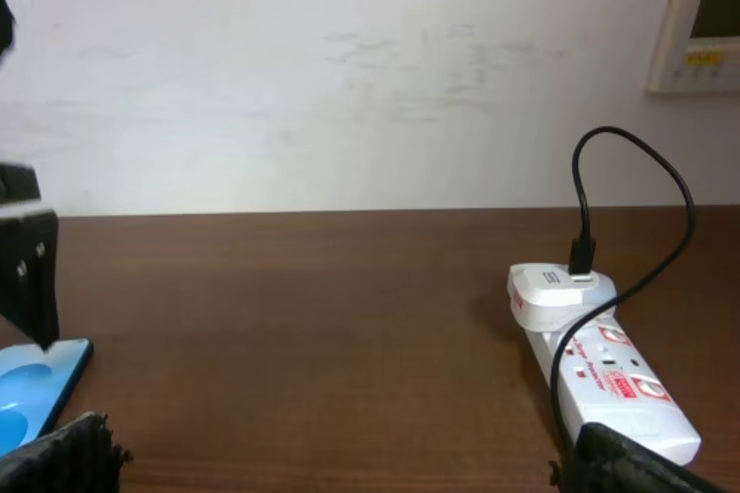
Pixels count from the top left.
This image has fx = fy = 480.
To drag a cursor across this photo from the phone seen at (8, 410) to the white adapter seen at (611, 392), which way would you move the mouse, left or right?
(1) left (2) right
2
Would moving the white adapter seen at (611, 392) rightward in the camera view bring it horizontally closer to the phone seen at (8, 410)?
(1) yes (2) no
2
